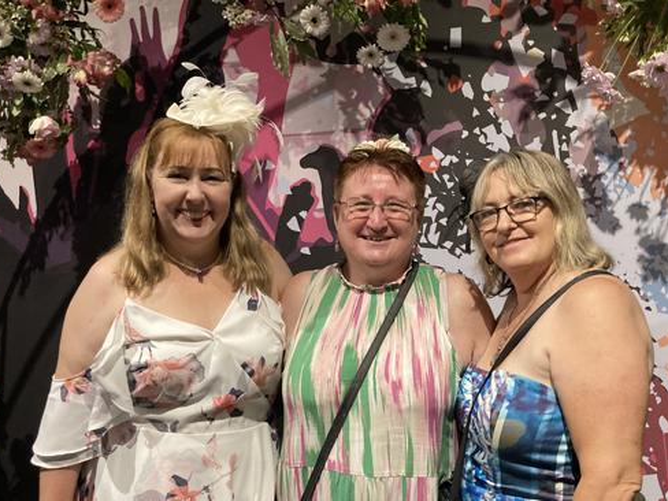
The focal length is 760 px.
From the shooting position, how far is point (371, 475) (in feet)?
5.99

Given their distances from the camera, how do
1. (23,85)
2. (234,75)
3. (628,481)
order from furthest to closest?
(234,75) > (23,85) > (628,481)

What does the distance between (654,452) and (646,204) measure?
0.76m

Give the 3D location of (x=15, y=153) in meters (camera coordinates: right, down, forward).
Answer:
(-1.00, -0.30, 2.40)

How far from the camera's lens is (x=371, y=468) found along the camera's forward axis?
183cm

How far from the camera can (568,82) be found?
234 centimetres

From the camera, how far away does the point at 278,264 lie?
219 centimetres

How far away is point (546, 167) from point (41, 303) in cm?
198

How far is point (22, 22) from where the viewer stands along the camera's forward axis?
225cm

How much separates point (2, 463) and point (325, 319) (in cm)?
162

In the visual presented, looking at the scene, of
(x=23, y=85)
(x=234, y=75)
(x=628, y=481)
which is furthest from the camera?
(x=234, y=75)

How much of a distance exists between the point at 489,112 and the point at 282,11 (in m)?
0.77

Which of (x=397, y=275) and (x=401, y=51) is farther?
(x=401, y=51)

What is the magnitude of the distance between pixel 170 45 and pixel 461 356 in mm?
1533

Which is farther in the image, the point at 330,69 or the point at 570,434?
the point at 330,69

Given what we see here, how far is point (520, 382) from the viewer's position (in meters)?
1.53

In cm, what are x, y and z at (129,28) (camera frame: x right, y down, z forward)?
(-72, -78, 267)

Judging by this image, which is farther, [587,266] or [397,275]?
[397,275]

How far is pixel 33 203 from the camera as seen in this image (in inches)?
109

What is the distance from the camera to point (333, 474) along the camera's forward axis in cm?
185

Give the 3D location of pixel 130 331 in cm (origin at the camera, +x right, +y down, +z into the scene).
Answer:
(-50, 20, 186)

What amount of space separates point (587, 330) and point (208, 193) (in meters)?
0.98

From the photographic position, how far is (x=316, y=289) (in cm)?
206
